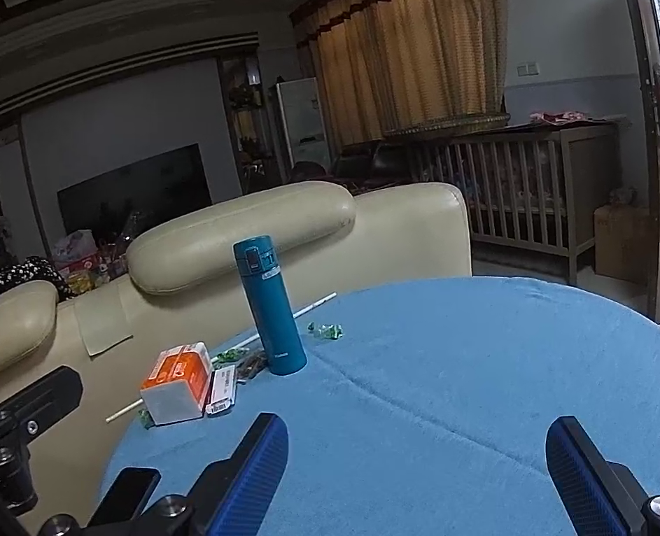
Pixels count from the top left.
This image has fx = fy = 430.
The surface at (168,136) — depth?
171.0 in, roughly.

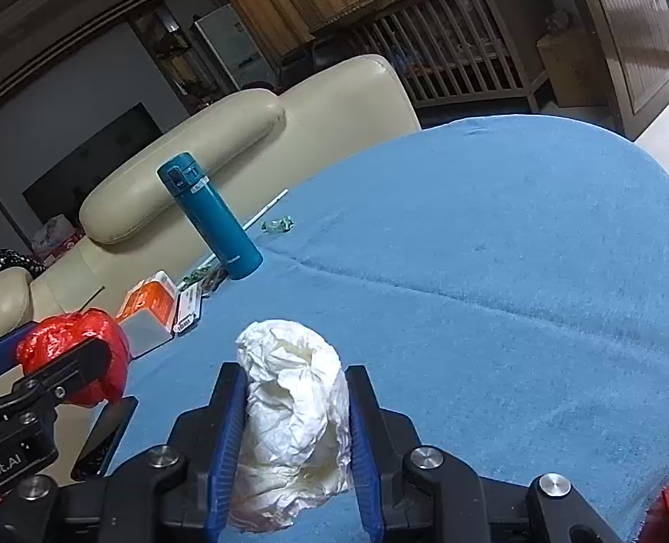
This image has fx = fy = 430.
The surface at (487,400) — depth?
12.0 in, roughly.

